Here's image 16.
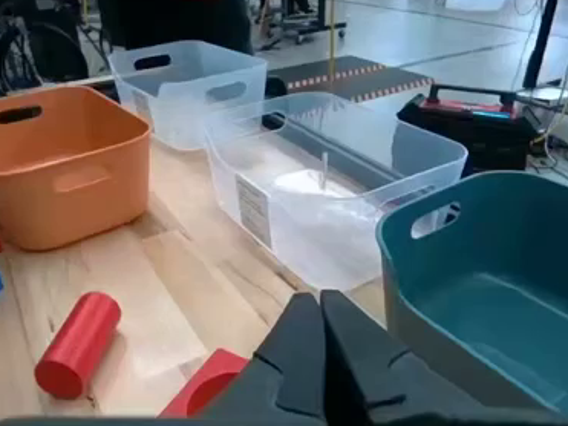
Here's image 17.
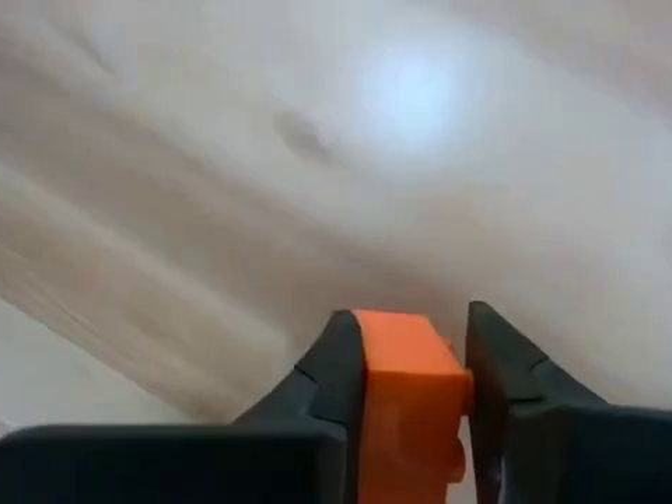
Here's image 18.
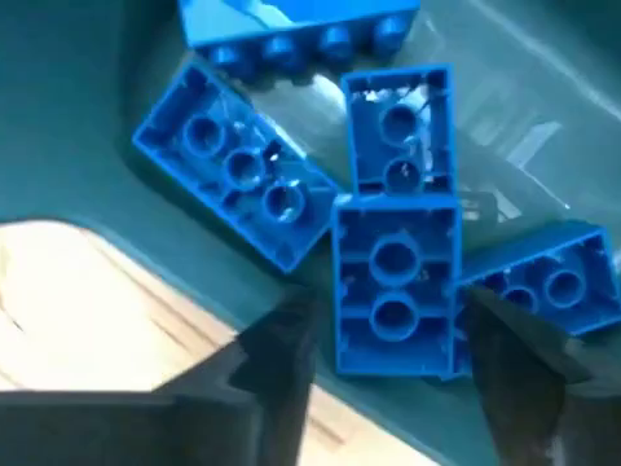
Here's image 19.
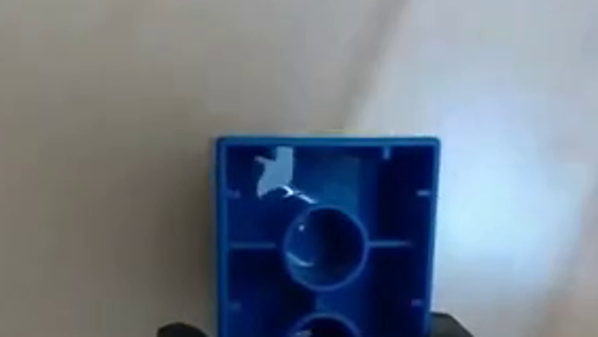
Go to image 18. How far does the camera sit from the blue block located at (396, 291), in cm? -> 11.3 cm.
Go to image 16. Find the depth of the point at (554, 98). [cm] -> 303.8 cm.
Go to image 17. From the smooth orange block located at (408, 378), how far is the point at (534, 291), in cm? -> 7.2 cm.
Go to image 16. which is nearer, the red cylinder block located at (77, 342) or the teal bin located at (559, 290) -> The red cylinder block.
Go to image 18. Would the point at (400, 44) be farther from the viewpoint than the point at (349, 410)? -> Nope.
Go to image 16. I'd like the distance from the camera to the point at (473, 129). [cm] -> 212.8 cm.
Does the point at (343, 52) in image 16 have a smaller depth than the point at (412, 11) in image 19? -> Nope.
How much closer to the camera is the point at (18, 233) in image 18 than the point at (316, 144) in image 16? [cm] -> 37.9 cm.
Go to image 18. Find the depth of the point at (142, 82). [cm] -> 14.8 cm.
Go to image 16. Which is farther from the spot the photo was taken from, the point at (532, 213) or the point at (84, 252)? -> The point at (84, 252).
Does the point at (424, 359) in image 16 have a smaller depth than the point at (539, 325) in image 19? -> Nope.
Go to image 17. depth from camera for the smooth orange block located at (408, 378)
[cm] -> 7.7 cm.
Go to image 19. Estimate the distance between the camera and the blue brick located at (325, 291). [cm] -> 9.5 cm.
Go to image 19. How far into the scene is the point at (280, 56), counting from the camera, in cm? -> 12.8 cm.
